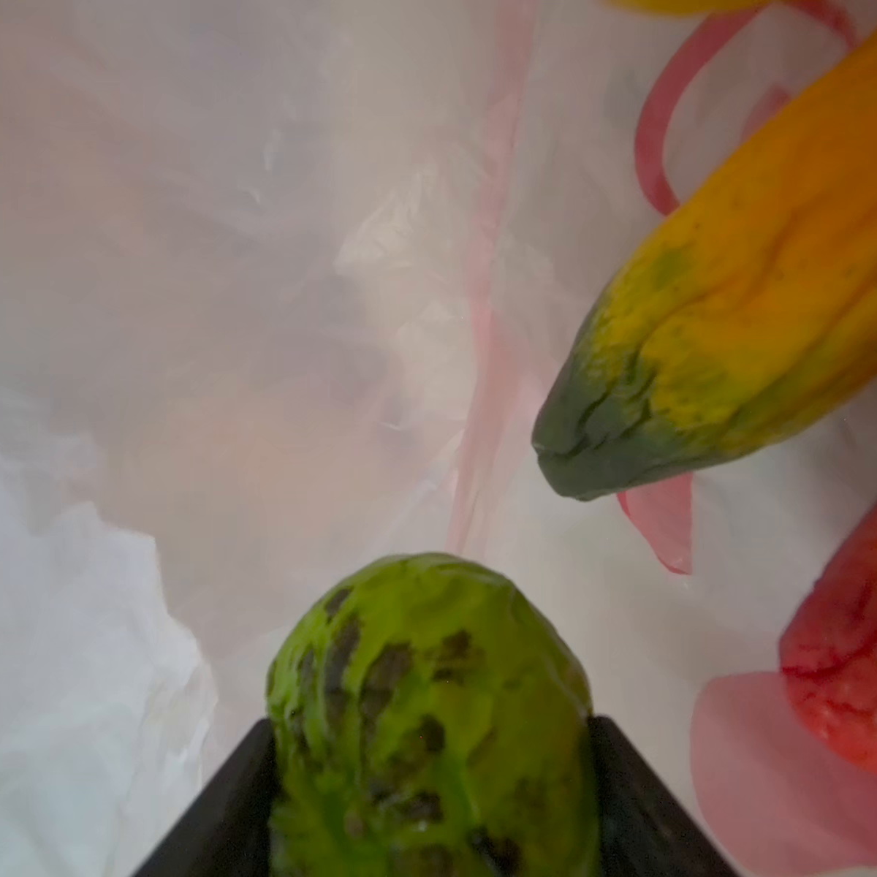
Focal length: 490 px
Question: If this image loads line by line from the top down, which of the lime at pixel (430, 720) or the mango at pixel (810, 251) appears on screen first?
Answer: the mango

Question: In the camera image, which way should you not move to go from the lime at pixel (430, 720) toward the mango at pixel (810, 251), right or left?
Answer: left

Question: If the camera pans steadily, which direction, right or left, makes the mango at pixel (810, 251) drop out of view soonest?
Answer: left

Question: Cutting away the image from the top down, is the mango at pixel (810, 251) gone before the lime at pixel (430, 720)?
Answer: yes

